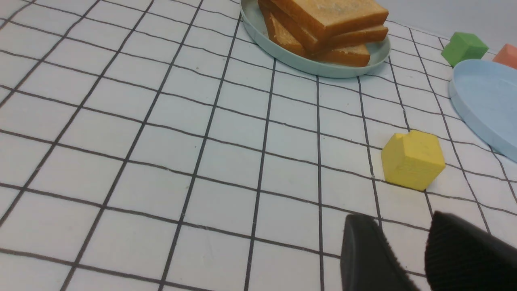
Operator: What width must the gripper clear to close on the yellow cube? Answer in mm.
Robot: Approximately 52 mm.
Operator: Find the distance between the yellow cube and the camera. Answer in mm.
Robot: Approximately 284 mm.
